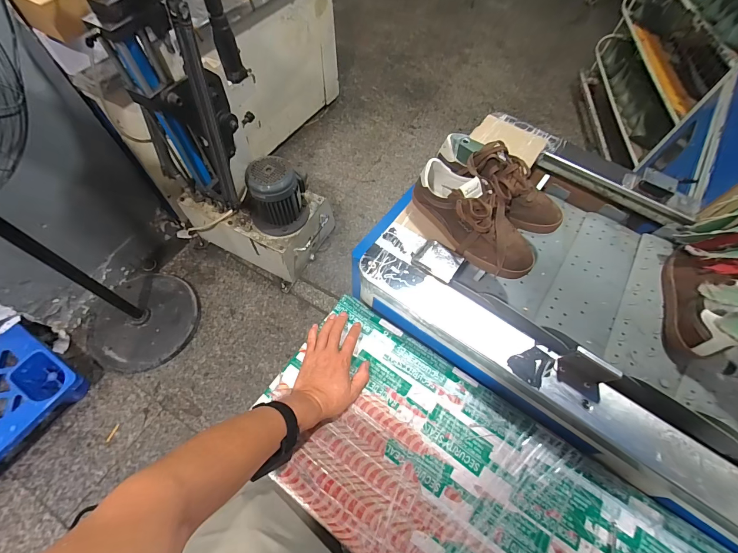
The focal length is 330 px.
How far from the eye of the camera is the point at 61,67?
892 millimetres

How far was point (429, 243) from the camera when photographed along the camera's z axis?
618 mm

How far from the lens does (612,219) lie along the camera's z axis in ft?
2.45

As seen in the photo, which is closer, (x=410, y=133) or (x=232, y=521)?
(x=232, y=521)

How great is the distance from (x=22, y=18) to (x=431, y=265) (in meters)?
1.14

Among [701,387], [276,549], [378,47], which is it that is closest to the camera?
[276,549]

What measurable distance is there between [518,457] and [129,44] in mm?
1098

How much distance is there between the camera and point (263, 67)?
55.26 inches

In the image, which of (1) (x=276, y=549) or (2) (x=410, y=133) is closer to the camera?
(1) (x=276, y=549)

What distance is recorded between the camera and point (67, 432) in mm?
1126

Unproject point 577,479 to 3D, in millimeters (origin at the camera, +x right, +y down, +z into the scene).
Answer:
(328, 320, 519)

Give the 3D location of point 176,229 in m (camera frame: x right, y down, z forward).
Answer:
(-0.858, -0.208, 1.469)

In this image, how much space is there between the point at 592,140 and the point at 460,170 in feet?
6.44

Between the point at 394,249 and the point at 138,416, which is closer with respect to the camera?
the point at 394,249

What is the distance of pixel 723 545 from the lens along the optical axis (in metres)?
0.48

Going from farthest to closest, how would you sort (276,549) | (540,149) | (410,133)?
1. (410,133)
2. (540,149)
3. (276,549)

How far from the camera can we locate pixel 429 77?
86.95 inches

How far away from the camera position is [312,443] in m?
0.53

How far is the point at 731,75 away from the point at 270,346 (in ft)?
5.94

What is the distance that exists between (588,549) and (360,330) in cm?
46.6

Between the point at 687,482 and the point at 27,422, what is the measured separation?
1619 millimetres

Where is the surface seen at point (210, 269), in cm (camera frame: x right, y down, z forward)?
(-68.9, -3.2, 143.4)

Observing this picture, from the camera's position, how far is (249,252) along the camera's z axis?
1.46m
